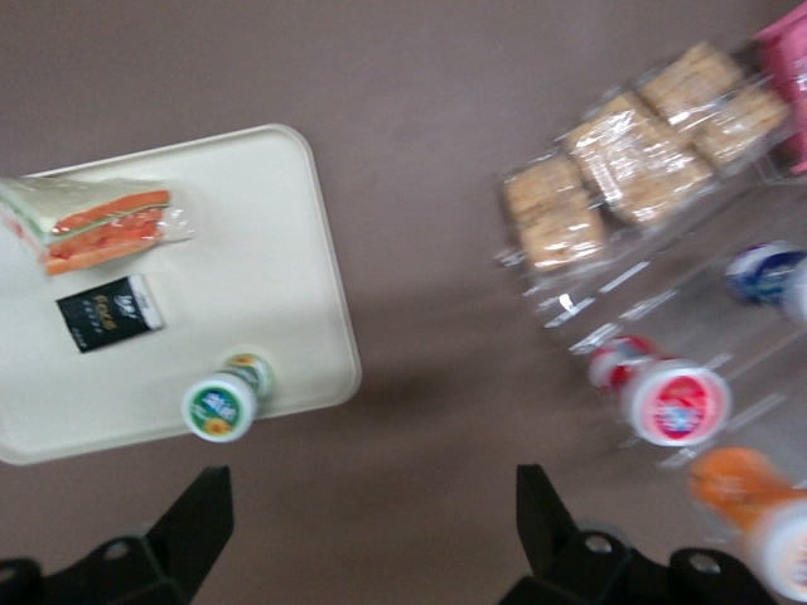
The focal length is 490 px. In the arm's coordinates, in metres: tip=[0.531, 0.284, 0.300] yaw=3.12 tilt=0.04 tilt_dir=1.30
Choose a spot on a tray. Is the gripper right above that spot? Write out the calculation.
Tray: at (254, 284)
Spot straight below the gripper: (403, 303)
Error right in the image ≈ -0.142 m
Error up in the image ≈ 0.022 m
Image right, in the arm's axes = (cos(yaw), sin(yaw)) = (cos(3.12), sin(3.12)) = (-1.000, 0.022)
Image up, in the arm's axes = (-sin(yaw), cos(yaw)) = (-0.022, -1.000)
Move = error right * image right + error up * image up = -0.142 * (-1.000, 0.022) + 0.022 * (-0.022, -1.000) = (0.142, -0.025) m
New position = tip + move = (0.531, 0.284) + (0.142, -0.025) = (0.673, 0.259) m
Length of the move = sqrt(0.142^2 + (-0.025)^2) = 0.144 m
Lined up (within 0.02 m)? 0.144 >= 0.02, so no
